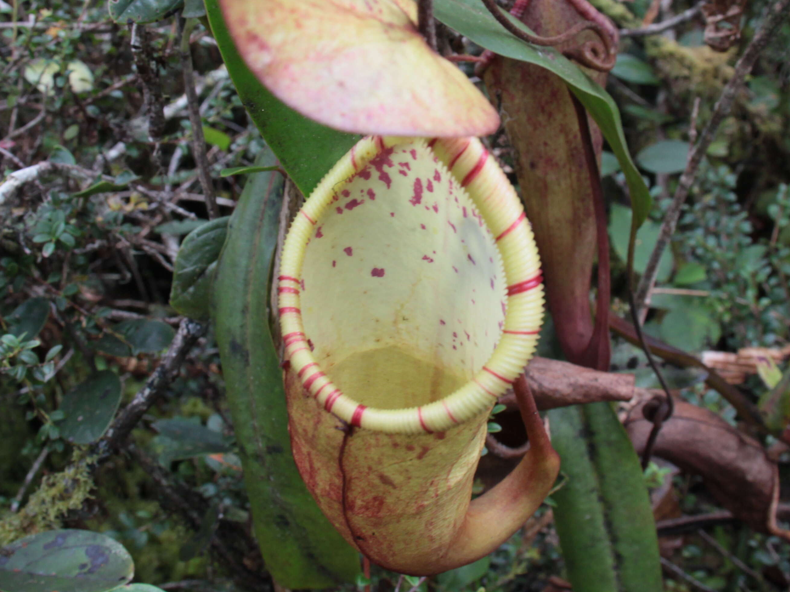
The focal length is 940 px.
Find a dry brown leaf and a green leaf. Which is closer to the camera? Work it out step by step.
Dry brown leaf: pixel (713, 459), depth ≈ 42.1 cm
Green leaf: pixel (265, 403), depth ≈ 32.4 cm
Compare the depths: 32.4 < 42.1
Closer: green leaf
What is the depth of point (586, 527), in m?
0.375
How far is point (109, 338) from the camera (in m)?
0.391
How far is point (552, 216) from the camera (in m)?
0.360
